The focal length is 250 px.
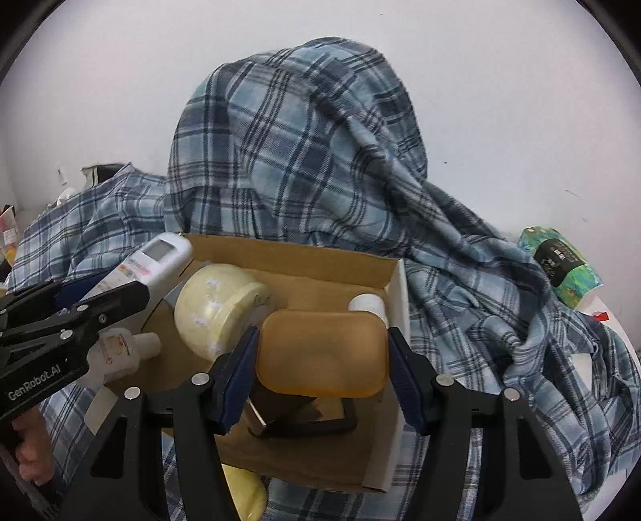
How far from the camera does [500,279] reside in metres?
0.18

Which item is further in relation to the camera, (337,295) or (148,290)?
(337,295)

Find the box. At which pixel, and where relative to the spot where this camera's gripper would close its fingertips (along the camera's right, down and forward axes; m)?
(305, 257), offset (-0.014, -0.047, 0.103)

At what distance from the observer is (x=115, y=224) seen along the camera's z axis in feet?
0.88

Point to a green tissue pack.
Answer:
[559,261]

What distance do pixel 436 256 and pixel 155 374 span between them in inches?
10.91

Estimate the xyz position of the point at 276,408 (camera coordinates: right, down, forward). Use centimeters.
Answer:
(-2.3, 7.5, 11.5)

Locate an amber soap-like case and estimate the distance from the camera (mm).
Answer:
[323,353], 104 mm

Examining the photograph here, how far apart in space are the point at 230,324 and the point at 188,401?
8.0 centimetres

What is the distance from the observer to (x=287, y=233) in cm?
23.8

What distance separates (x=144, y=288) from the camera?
0.411 ft

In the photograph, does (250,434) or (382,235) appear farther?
(382,235)

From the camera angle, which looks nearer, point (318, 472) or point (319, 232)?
point (318, 472)

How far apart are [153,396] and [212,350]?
0.08m

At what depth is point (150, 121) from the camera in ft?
1.04

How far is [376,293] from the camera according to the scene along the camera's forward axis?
0.23 metres

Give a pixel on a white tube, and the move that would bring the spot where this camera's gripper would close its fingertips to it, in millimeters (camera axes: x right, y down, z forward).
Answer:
(120, 349), offset (-145, 23, 0)

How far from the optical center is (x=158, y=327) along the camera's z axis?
7.98 inches

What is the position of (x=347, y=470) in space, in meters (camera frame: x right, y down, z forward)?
(0.019, 0.131, 0.119)

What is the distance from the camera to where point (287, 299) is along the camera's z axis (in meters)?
0.23

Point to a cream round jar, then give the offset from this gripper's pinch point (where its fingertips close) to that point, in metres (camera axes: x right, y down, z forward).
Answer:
[216,305], offset (-0.064, -0.014, 0.012)

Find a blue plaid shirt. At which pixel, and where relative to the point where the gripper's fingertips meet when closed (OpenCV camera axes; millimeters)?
[305,148], offset (-12, -130, 48)

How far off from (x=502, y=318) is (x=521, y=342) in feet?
0.13
